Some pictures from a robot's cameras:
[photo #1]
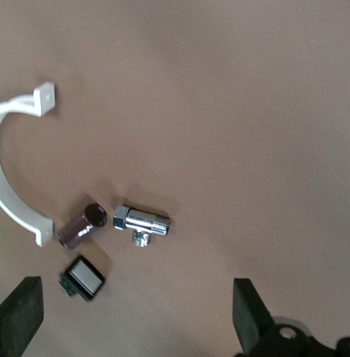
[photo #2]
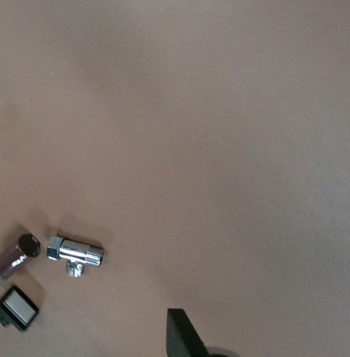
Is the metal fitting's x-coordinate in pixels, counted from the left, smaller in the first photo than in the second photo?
No.
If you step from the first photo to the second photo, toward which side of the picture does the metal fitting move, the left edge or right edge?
Left edge.
